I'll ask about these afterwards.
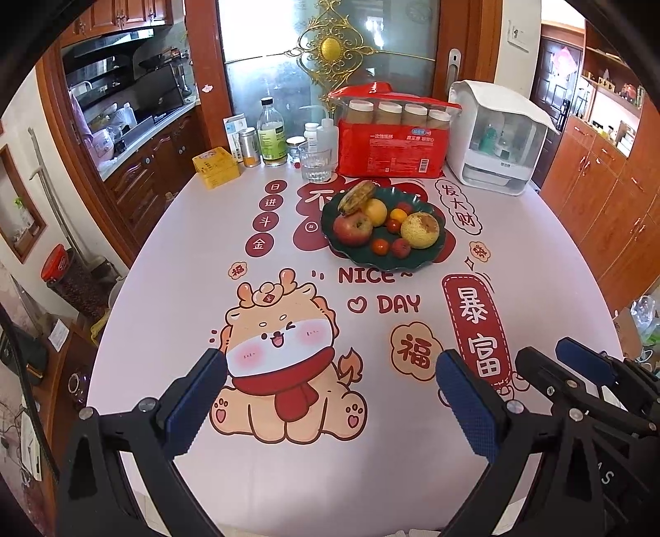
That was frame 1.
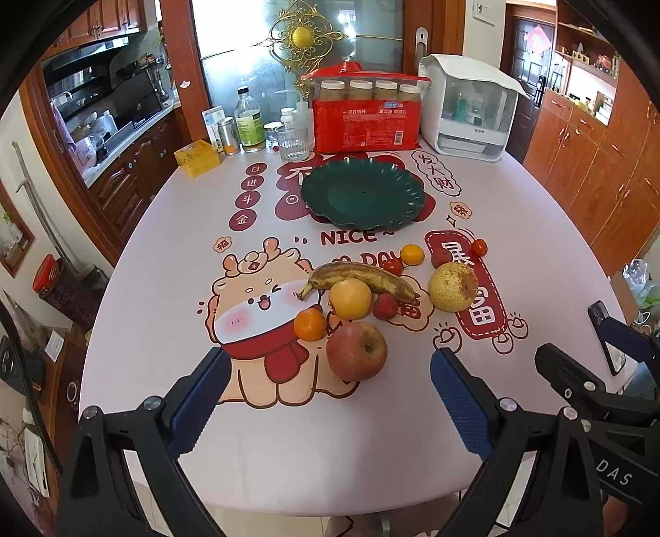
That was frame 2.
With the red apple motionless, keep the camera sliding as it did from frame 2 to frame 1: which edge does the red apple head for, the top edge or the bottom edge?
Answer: the top edge
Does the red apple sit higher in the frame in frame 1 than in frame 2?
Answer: yes
